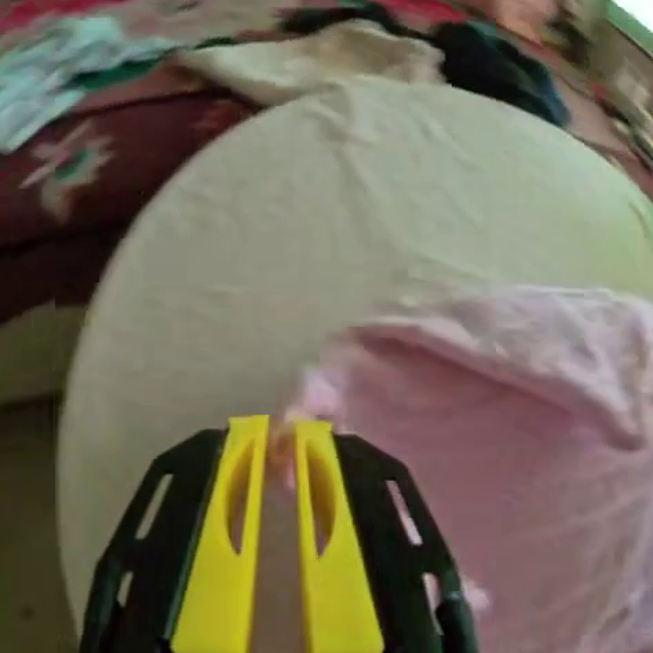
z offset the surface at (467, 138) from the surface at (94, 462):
27.6 cm.
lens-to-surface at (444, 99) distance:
53.4 cm.
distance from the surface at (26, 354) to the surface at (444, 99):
79.3 cm.
